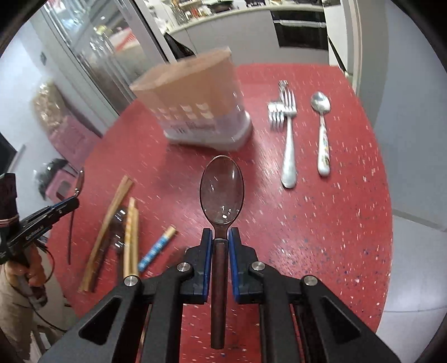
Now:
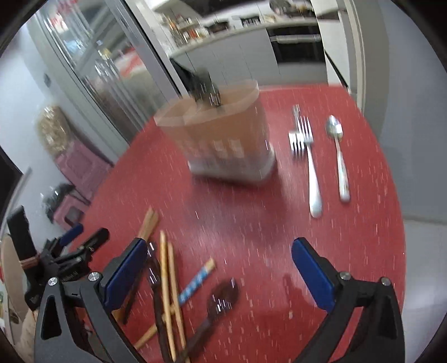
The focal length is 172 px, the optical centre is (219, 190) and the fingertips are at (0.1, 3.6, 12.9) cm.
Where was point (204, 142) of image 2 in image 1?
[174, 106]
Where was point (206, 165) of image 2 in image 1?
[179, 131]
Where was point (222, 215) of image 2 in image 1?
[190, 182]
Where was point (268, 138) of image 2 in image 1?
[241, 104]
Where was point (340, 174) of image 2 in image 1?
[321, 147]
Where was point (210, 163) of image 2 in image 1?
[183, 129]
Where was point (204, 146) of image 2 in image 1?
[174, 110]
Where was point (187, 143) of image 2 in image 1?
[159, 108]
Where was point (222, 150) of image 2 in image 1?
[190, 113]
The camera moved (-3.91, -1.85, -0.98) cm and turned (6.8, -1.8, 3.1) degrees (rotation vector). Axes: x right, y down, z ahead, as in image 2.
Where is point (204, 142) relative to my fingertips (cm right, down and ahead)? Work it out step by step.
In image 1: (174, 106)
Lens distortion: too large to triangulate
Depth ≈ 23.0 cm
Right of the camera ≈ -2.1 cm
Down from the camera ≈ -6.7 cm
From the fingertips = (right, down, depth) − fingertips = (-2.1, -6.7, 23.0) − (0.1, 3.6, 12.9) = (-2.2, -10.3, 10.1) cm
If I closed now, would that point be between the fingertips? no
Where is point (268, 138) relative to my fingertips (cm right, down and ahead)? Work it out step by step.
In image 1: (241, 104)
Lens distortion: small
With the camera's turn undone = (241, 104) rotated by (-6.8, 1.8, -3.1) degrees = (241, 127)
Parallax in x = 241 − 268 = -27 px
Pixels from centre = 241 − 219 = 22 px
Depth = (focal length × move right − pixels from centre × move ahead) / parallax = (172 × (-3.91) − 22 × (-0.98)) / (-27) = (-672.52 − (-21.56)) / (-27) = -650.96 / (-27) = 24.1 cm
Right of the camera ≈ 7.3 cm
Down from the camera ≈ -7.7 cm
From the fingertips = (right, down, depth) − fingertips = (7.3, -7.7, 24.1) − (0.1, 3.6, 12.9) = (7.2, -11.3, 11.2) cm
If I closed now, would that point be between the fingertips? no
